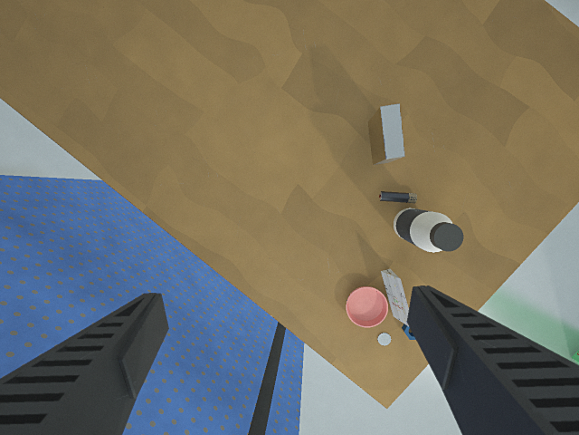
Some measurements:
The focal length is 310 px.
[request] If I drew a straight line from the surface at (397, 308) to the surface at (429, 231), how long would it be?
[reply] 16cm
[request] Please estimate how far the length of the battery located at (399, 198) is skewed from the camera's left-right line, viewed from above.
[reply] 4 deg
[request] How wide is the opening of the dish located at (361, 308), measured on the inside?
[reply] 6cm
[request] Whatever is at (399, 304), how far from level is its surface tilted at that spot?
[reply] 75 deg
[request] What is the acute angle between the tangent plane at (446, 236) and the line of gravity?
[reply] 90 deg
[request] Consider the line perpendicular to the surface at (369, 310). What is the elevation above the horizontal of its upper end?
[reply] 90 deg
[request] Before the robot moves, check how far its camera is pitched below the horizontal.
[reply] 83 deg
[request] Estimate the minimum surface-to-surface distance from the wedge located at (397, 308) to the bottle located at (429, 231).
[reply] 5cm
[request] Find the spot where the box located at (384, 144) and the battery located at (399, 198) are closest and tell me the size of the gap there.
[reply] 4cm
